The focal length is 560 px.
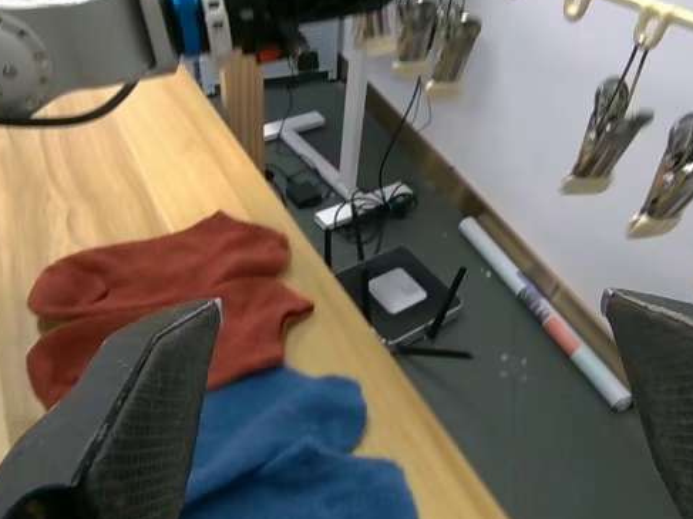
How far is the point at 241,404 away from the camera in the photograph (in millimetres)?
372

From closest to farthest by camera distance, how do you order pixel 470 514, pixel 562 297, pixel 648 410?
pixel 648 410 → pixel 470 514 → pixel 562 297

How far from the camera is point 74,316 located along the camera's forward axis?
15.91 inches

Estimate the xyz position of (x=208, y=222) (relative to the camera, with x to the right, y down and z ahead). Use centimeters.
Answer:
(-12.1, -3.3, 49.5)

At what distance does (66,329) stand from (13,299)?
0.096 meters

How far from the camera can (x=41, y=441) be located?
0.064 m

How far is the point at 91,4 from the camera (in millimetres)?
272

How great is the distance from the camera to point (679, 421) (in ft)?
0.262

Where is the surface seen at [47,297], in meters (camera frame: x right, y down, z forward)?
(-0.215, 0.027, 0.408)

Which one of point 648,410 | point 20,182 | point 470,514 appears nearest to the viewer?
point 648,410

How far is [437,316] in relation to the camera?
1.097 metres

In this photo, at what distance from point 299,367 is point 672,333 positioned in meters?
0.343

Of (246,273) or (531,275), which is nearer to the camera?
(246,273)

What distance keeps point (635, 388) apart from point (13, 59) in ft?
0.947

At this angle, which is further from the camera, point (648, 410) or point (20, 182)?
point (20, 182)

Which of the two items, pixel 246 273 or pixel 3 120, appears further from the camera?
pixel 246 273

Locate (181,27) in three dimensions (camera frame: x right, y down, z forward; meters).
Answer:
(-0.091, -0.128, 0.308)

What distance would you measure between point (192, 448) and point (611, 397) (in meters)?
1.175

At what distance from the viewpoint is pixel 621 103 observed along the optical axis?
0.236 m

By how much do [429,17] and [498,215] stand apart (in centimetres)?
108.5

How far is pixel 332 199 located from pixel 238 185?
33.48 inches

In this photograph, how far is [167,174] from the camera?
22.57 inches

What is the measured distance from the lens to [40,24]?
263 mm
